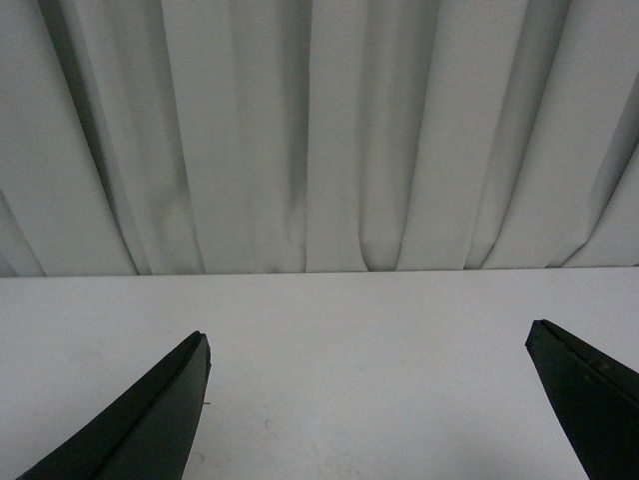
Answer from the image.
Pixel (269, 450) has a depth from the camera of 34.7 cm.
Measured point to point, pixel (343, 333) and pixel (269, 450) are 16.3 cm apart.
Relative to the camera, pixel (557, 401) sits at a depth of 9.0 cm.
Along the camera's viewing axis, pixel (284, 371) is 42.4 cm out.
A string stretched from pixel (41, 362) to pixel (276, 233) would measure 30.6 cm.
The vector from pixel (284, 371) to pixel (104, 44) has a length of 37.9 cm.
